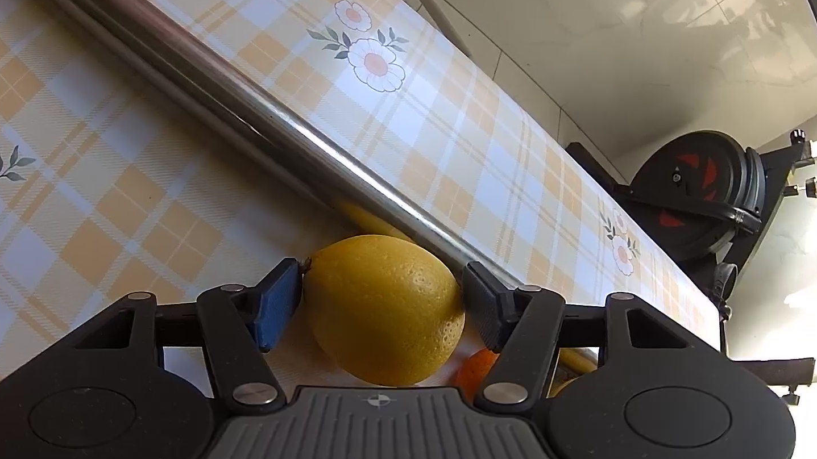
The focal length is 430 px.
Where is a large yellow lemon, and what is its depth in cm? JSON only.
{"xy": [382, 303], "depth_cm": 12.8}
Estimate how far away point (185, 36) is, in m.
0.16
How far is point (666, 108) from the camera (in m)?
1.21
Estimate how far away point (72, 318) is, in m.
0.12
